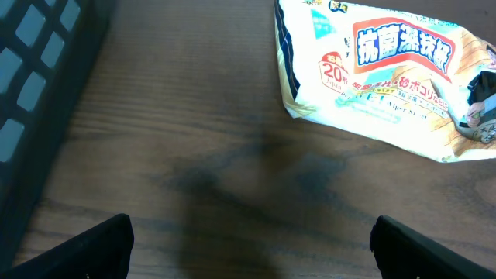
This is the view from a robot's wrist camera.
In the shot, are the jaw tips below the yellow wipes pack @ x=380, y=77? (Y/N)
Y
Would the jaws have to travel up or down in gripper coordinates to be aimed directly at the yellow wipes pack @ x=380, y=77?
up
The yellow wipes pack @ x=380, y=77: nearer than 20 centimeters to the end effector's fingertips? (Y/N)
Y
